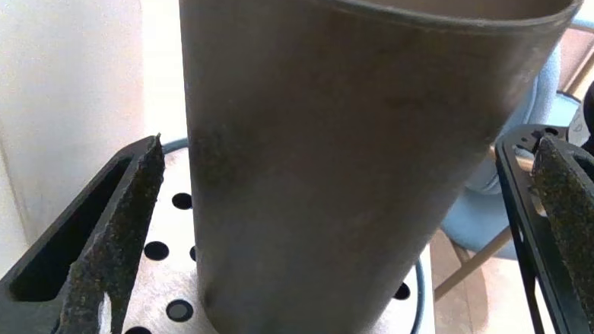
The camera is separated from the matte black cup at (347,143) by 0.088 meters.
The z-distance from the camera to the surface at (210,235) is 0.127 meters.
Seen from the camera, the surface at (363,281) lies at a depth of 0.121 meters.
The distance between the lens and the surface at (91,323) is 0.088 meters.
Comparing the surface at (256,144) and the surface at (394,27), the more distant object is the surface at (256,144).
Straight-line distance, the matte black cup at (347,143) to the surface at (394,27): 0.024 meters.
